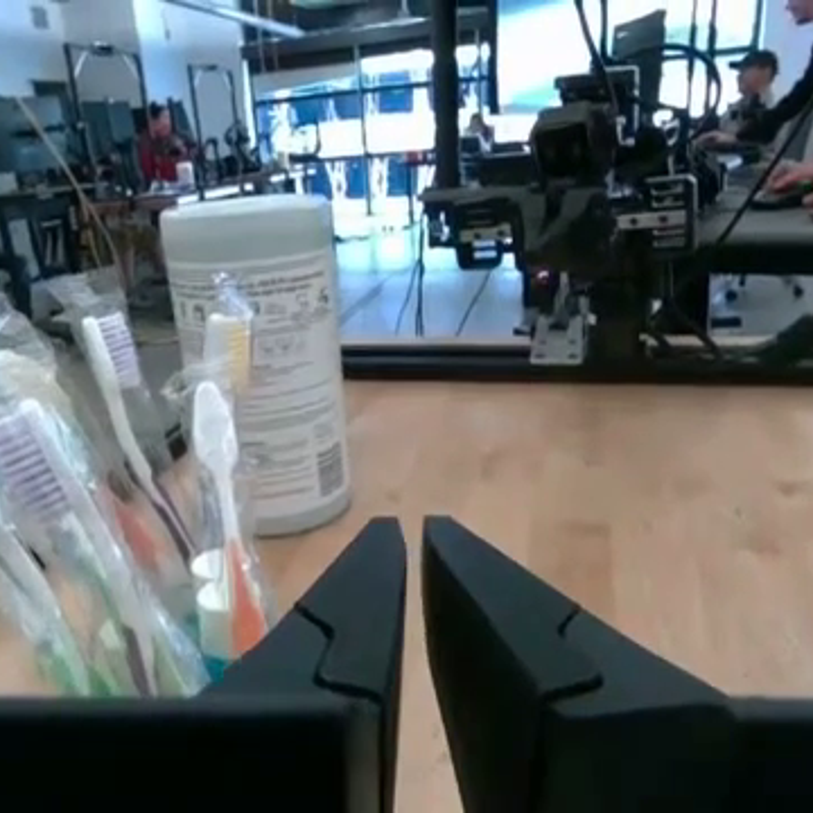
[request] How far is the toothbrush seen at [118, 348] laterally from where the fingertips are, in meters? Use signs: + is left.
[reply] +0.091
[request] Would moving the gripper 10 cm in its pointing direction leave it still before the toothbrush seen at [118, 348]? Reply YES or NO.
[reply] YES
